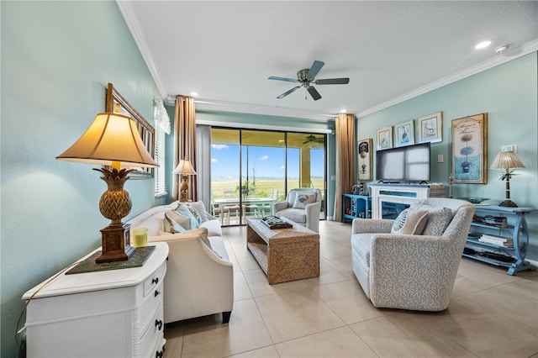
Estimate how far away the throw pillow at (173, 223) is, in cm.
187.3
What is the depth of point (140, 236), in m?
1.293
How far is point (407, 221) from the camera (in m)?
1.868
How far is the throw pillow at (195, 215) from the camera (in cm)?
287.0
